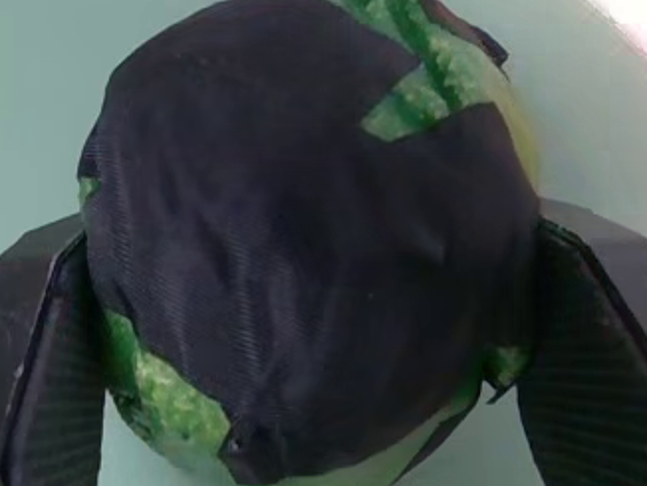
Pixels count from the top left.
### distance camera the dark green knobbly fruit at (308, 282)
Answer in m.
About 0.068 meters.

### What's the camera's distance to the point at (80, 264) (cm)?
About 8.0 centimeters.

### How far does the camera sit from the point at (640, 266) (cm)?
About 7.9 centimeters.

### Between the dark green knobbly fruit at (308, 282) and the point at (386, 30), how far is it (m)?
About 0.032 meters.

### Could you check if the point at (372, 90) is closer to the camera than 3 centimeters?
No.

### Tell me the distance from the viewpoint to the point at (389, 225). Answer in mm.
About 71 millimeters.

